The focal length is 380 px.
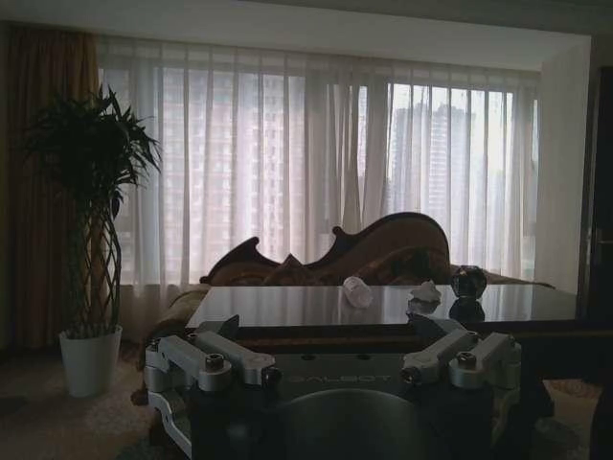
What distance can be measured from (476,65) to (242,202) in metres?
2.163

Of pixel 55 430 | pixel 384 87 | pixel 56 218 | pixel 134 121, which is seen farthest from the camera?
pixel 384 87

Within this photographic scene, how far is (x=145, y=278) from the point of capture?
2.881 m

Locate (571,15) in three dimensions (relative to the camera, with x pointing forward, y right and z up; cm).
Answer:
(229.2, 162.7, 134.0)

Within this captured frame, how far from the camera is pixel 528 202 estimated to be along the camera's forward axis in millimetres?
3333

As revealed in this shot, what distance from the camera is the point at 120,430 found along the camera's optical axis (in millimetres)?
1767

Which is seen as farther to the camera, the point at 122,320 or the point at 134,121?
the point at 122,320

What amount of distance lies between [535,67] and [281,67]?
6.654 ft

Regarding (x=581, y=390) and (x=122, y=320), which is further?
(x=122, y=320)

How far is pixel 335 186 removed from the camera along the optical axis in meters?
3.060

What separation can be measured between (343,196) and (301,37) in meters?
1.210

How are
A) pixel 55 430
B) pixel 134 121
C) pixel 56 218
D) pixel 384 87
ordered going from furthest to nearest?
pixel 384 87 > pixel 56 218 > pixel 134 121 > pixel 55 430

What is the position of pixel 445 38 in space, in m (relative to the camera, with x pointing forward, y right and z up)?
(2.465, 0.916, 1.288)

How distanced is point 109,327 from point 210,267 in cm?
87.6

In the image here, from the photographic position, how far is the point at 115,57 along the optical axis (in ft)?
9.062

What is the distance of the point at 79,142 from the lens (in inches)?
76.85

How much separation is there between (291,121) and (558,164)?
1961mm

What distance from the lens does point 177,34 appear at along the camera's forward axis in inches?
101.90

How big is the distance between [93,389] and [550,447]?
2.347m

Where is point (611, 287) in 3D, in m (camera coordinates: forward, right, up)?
(2.306, 1.892, -0.340)

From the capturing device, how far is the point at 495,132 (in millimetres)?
3250

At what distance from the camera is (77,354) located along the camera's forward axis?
79.93 inches

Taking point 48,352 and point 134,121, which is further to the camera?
point 48,352
